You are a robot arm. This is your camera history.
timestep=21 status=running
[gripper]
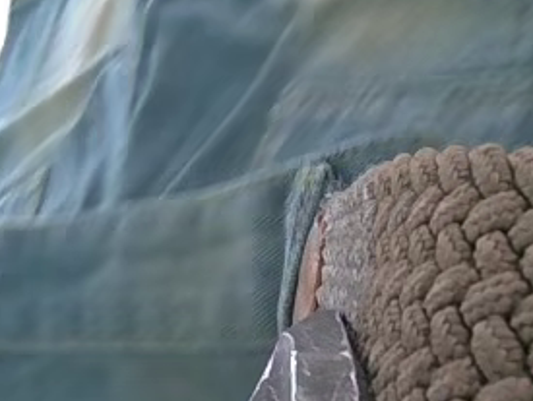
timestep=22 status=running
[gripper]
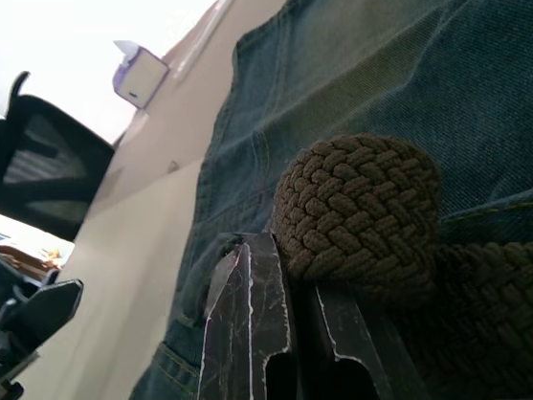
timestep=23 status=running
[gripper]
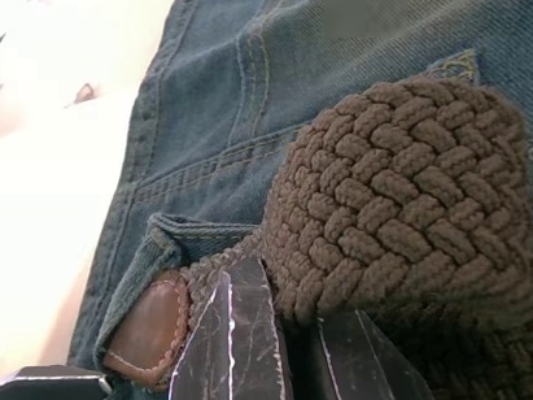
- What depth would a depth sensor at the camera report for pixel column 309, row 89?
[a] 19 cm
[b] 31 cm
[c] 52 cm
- a
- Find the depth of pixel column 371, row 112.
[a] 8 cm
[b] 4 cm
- a
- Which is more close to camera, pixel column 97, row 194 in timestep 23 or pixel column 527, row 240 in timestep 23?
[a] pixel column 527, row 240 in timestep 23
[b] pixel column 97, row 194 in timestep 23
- a
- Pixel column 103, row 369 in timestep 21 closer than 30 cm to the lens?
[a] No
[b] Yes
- b
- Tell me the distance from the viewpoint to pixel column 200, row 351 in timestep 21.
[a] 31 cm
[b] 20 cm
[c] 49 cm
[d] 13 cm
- b
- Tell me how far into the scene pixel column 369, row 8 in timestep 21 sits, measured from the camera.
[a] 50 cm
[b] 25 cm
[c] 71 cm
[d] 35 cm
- b
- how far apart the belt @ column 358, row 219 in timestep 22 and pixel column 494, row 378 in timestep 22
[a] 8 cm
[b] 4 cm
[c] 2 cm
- b
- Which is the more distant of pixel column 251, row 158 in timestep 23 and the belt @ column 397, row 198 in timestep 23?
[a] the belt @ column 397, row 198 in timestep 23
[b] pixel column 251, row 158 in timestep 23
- b
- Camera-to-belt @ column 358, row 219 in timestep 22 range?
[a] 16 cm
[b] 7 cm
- b
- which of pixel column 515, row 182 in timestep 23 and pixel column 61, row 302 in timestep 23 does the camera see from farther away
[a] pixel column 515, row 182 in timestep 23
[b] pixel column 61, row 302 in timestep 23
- b
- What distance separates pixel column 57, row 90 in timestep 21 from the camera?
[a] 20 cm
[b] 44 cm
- b
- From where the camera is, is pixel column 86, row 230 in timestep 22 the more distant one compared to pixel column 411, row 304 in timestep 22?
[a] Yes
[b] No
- a
